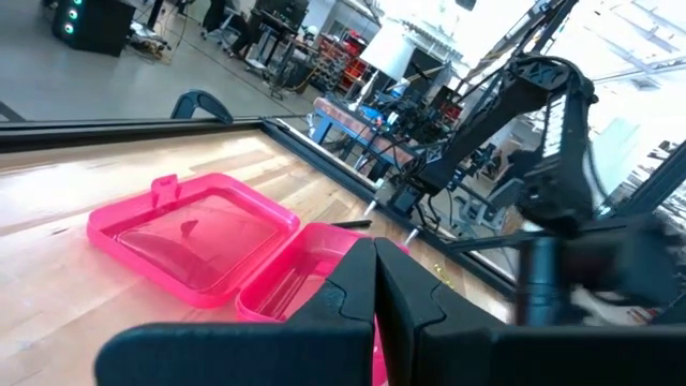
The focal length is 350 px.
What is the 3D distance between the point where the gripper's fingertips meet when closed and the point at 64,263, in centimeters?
27.0

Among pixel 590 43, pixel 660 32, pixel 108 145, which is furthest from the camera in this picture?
pixel 590 43

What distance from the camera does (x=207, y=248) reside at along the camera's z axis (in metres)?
0.360

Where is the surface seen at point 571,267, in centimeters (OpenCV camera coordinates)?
(21.7, 6.9, 33.0)

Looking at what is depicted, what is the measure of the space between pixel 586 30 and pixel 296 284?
453.4 centimetres

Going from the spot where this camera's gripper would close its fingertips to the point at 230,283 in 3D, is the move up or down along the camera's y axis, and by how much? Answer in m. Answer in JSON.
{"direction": "down", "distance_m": 0.066}

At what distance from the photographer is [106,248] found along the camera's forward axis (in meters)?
0.285

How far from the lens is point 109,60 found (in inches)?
113.06

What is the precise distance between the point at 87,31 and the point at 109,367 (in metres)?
3.610

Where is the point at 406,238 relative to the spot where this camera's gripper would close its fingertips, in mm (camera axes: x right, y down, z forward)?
(114, 68, 594)

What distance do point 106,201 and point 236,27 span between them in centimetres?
471.2

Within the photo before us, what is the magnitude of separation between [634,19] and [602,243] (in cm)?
437.2

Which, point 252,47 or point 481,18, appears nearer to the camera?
point 481,18

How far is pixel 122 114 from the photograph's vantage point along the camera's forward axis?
2.220 metres

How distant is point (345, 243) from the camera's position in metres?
0.461

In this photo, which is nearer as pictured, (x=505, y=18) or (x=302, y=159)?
(x=302, y=159)

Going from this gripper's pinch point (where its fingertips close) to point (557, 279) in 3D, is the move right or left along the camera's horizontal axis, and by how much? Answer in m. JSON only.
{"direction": "right", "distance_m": 0.201}

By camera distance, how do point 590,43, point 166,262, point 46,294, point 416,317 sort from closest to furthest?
point 416,317 → point 46,294 → point 166,262 → point 590,43

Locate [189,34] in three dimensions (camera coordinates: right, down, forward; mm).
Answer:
(-1997, -2049, 4395)

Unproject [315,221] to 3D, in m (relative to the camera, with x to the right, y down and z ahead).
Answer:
(-0.047, 0.041, 0.551)

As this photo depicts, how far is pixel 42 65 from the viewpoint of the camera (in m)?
2.208

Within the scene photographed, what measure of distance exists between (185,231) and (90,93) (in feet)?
8.195

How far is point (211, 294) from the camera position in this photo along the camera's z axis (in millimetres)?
304

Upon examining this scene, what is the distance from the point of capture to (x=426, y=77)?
2.860 meters

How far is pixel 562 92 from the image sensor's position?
0.461m

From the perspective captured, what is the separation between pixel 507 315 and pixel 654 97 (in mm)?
4210

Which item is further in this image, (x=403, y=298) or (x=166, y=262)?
(x=166, y=262)
